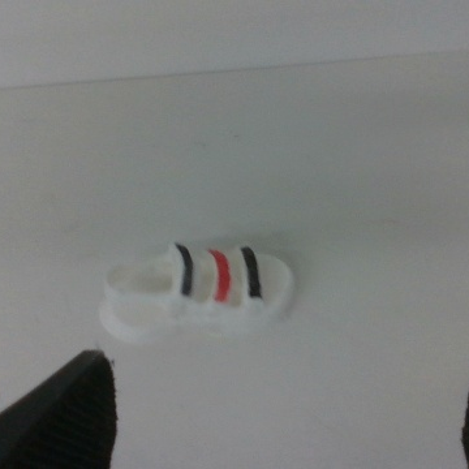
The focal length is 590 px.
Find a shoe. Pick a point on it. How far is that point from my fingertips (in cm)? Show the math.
Where the fingertips would meet: at (292, 390), depth ≈ 11.9 cm
Shoe: at (197, 293), depth ≈ 40.1 cm
Forward = object depth − fingertip depth = 40.1 − 11.9 = 28.2 cm
Right of the fingertips ≈ -4.9 cm
Down from the fingertips ≈ 1.0 cm
Straight-line distance = √(forward² + right² + down²) = √(28.2² + (-4.9)² + 1.0²) = 28.6 cm
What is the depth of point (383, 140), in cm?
51.7
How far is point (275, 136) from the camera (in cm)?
53.0
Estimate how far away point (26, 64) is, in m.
0.56
